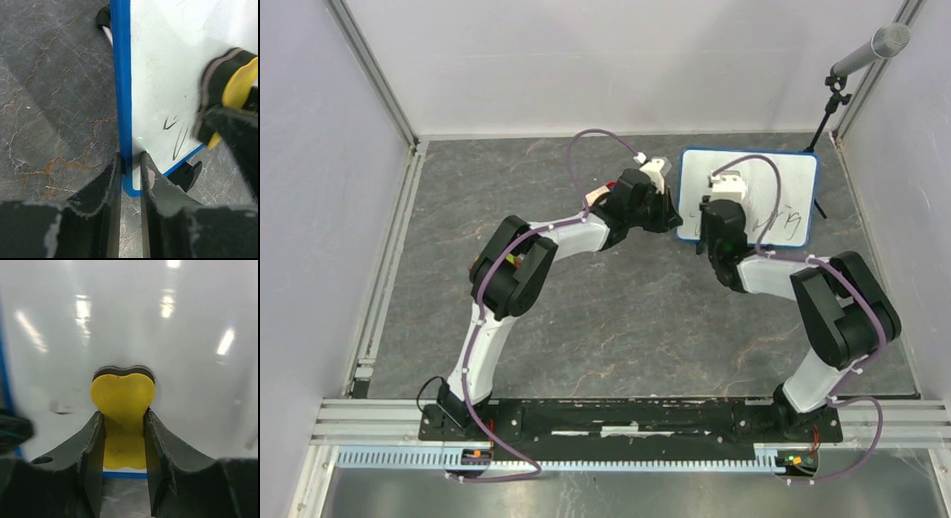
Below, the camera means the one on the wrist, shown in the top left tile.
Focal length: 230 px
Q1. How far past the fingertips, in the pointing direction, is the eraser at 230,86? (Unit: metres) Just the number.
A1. 0.023

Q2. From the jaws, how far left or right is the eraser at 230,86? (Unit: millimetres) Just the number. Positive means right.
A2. 58

